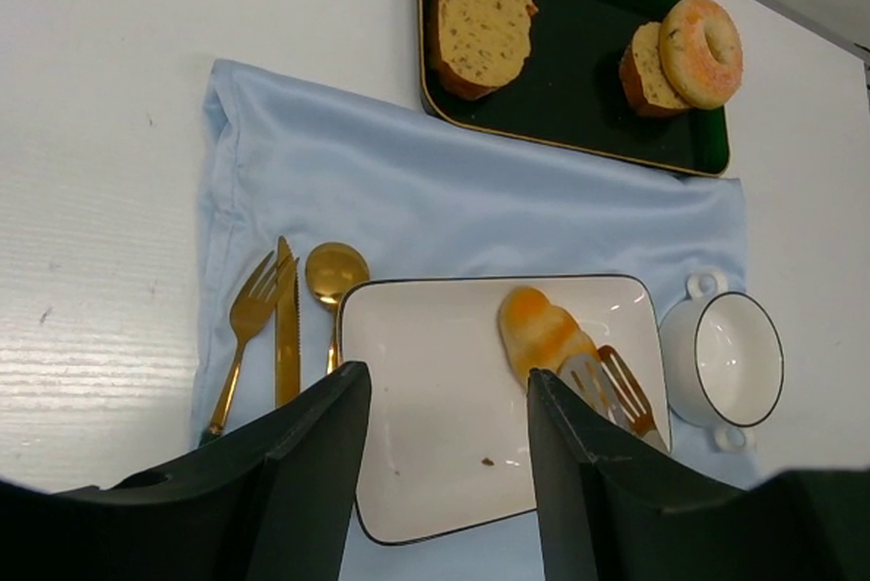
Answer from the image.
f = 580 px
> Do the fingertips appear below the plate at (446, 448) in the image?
No.
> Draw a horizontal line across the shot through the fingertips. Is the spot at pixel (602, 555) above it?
No.
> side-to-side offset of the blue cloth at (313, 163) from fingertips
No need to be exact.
9 cm to the left.
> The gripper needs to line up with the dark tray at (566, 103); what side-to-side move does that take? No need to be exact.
8 cm to the right.
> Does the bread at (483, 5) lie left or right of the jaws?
Right.
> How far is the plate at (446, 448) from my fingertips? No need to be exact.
About 23 cm.
